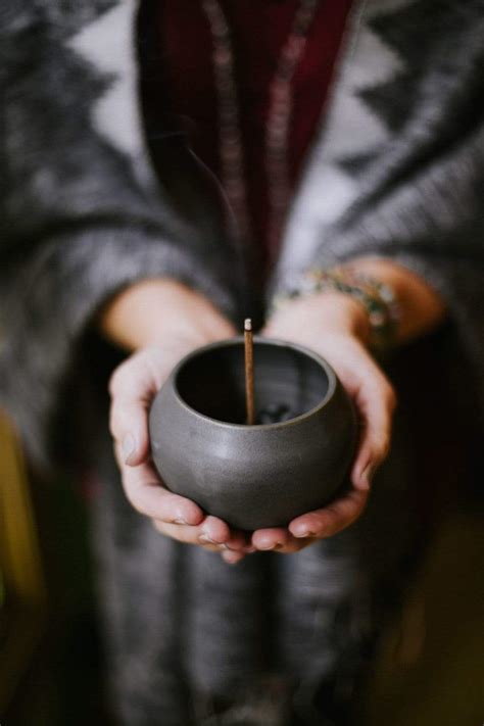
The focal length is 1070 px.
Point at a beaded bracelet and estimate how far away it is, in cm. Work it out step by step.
Position in the image: (359, 292)
Edges: (304, 274), (397, 321)
Span in pixels = √((397 - 304)² + (321 - 274)²) = 104 px
Real span ≈ 7.0 cm
Distance from the camera = focal length × real span / span in pixels = 1070 × 7.0 / 104 = 72.0 cm
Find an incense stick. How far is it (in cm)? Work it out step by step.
Position in the image: (249, 371)
Edges: (248, 318), (250, 425)
Span in pixels = √((250 - 248)² + (425 - 318)²) = 107 px
Real span ≈ 5.7 cm
Distance from the camera = focal length × real span / span in pixels = 1070 × 5.7 / 107 = 57.0 cm
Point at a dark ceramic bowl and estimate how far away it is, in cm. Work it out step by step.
Position in the image: (258, 449)
Edges: (150, 421), (354, 443)
Span in pixels = √((354 - 150)² + (443 - 421)²) = 205 px
Real span ≈ 10.7 cm
Distance from the camera = focal length × real span / span in pixels = 1070 × 10.7 / 205 = 55.8 cm
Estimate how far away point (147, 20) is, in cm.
70.7
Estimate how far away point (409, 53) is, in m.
0.722
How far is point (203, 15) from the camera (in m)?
0.732
